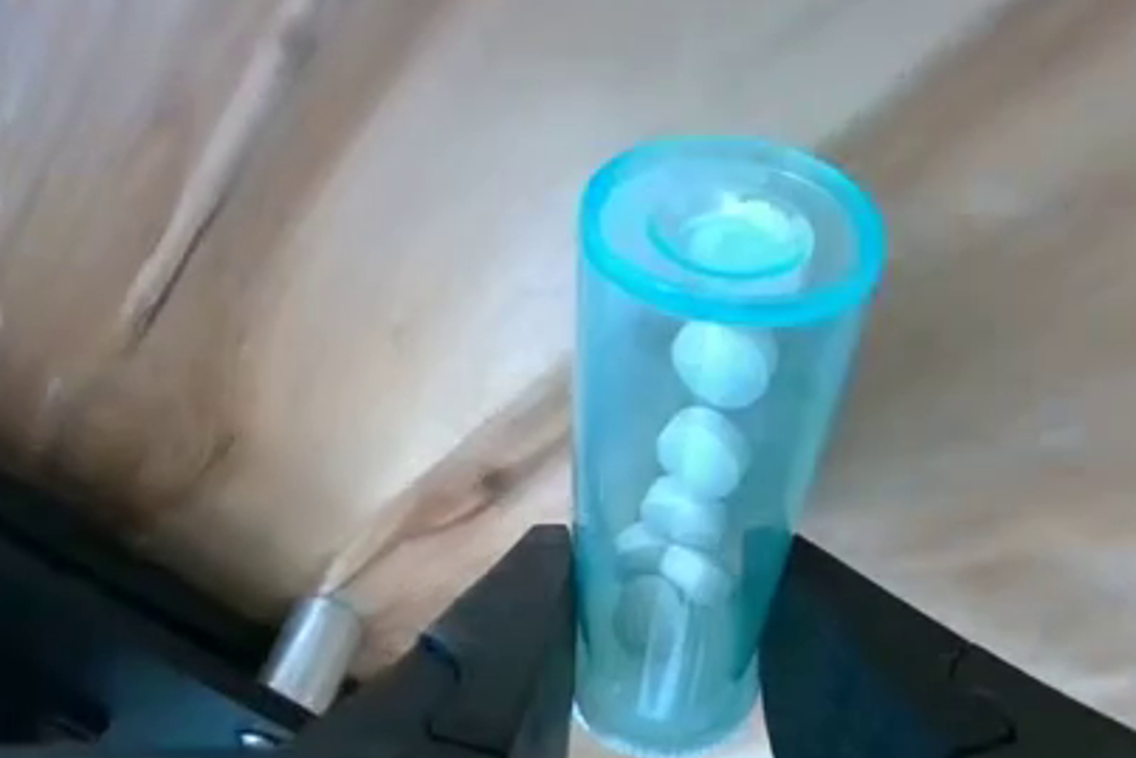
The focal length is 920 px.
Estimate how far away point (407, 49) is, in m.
0.090
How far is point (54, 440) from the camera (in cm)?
15.2
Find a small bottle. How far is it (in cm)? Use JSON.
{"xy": [737, 246], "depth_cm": 7.1}
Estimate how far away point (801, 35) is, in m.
0.080
